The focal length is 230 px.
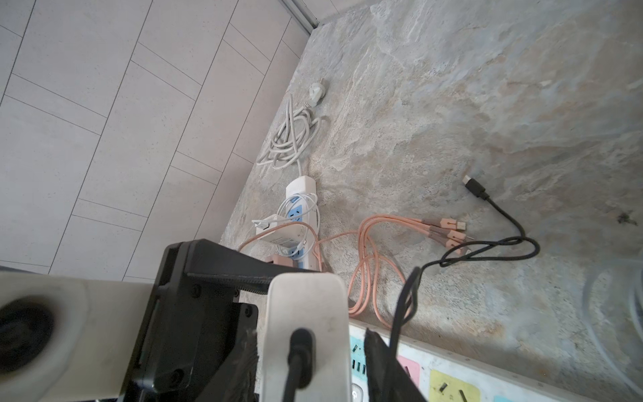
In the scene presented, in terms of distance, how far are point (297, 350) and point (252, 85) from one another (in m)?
0.669

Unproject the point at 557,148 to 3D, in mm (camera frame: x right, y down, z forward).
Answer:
(213, -55, 194)

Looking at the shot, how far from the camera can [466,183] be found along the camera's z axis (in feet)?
0.761

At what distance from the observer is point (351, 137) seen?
374mm

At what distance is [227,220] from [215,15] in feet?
1.572

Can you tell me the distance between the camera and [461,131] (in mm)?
254

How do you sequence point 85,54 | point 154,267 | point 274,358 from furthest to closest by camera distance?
1. point 154,267
2. point 85,54
3. point 274,358

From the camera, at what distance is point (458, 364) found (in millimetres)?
176

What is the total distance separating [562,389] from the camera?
15.8 cm

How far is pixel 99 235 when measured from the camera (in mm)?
535

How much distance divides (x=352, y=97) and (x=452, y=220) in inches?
10.87

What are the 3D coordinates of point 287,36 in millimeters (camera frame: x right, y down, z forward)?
(-60, -459, 612)

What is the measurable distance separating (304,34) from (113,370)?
2.503 ft

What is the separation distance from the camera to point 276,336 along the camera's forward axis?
73 millimetres

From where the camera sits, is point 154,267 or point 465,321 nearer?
point 465,321

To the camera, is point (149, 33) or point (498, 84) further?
point (149, 33)

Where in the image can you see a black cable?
(476,188)

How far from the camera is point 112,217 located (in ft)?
1.762
